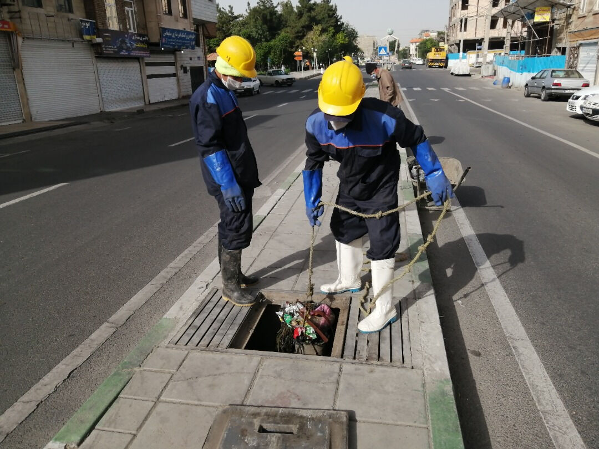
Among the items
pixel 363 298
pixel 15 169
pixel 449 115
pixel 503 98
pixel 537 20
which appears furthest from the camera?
pixel 537 20

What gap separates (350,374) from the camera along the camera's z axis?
9.91 feet

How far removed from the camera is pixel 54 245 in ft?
18.2

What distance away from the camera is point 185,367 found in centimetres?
313

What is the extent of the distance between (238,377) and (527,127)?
13825 millimetres

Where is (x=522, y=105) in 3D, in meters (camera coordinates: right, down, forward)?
(9.52, -5.08, 20.55)

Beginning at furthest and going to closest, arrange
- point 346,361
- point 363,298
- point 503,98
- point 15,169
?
point 503,98 → point 15,169 → point 363,298 → point 346,361

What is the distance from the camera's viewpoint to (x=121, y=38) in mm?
23391

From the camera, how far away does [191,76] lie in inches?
1275

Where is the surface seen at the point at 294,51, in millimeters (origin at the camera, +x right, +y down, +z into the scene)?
(-703, -25762, 71812)

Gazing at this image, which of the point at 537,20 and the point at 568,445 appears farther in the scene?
the point at 537,20

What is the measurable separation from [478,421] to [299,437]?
109 cm

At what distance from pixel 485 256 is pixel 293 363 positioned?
2882 mm

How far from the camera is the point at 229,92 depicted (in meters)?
3.56

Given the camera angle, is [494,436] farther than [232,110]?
No

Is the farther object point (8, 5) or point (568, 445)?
point (8, 5)

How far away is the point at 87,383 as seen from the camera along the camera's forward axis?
3.18 metres

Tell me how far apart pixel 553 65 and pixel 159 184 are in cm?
3010

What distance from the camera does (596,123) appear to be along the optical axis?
49.6 ft

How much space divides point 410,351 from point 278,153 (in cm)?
864

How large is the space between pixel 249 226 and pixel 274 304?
28.0 inches

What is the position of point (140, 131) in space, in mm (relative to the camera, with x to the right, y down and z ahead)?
(-5329, -3123, 16094)

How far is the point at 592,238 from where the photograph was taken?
5492 mm
